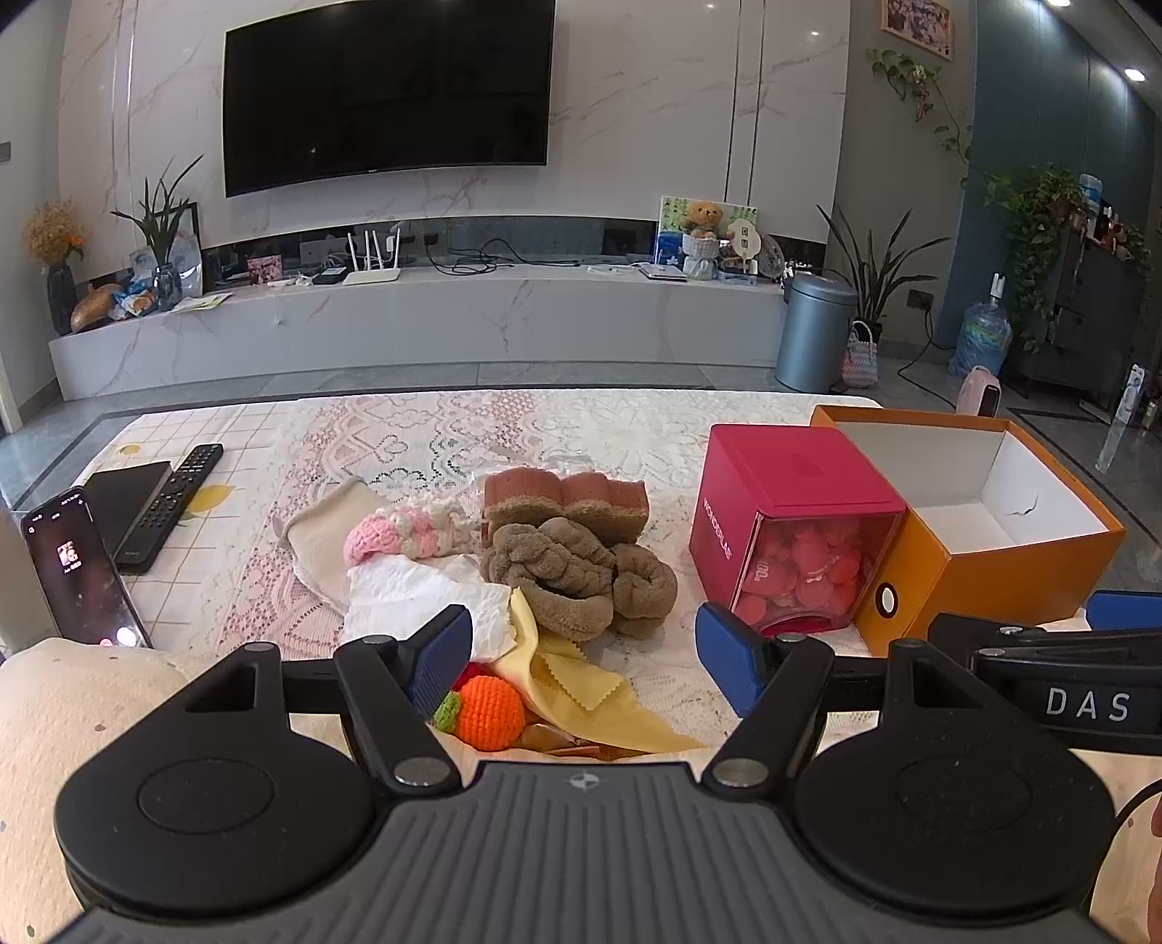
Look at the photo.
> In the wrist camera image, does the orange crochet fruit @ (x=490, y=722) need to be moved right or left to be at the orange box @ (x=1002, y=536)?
right
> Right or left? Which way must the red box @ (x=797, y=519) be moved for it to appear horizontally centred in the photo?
left
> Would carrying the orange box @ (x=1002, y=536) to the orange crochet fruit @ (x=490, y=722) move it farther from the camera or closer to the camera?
closer
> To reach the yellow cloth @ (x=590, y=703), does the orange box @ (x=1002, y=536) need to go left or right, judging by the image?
left
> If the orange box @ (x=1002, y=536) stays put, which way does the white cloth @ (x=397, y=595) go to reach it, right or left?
right
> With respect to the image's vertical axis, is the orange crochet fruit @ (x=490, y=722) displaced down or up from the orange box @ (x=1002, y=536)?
down
